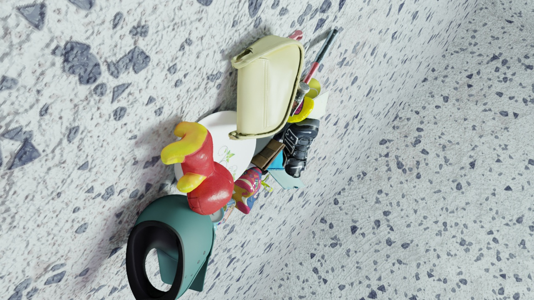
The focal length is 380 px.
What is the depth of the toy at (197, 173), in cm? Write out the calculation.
Edges: (175, 126), (221, 207)
True size across the view ≈ 19.8 cm
Size in the image = √((221 - 175)² + (207 - 126)²) = 93 px
Depth = focal length · true size / size in the image = 380 · 19.8 / 93 = 80.9 cm
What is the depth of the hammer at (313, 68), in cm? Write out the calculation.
Edges: (333, 29), (291, 115)
True size across the view ≈ 26.0 cm
Size in the image = √((333 - 291)² + (115 - 29)²) = 96 px
Depth = focal length · true size / size in the image = 380 · 26.0 / 96 = 102.9 cm
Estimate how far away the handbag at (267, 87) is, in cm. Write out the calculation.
Edges: (267, 35), (267, 136)
True size across the view ≈ 23.2 cm
Size in the image = 136 - 35 = 101 px
Depth = focal length · true size / size in the image = 380 · 23.2 / 101 = 87.3 cm
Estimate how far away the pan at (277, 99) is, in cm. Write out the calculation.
Edges: (280, 36), (280, 150)
True size across the view ≈ 30.4 cm
Size in the image = 150 - 36 = 114 px
Depth = focal length · true size / size in the image = 380 · 30.4 / 114 = 101.3 cm
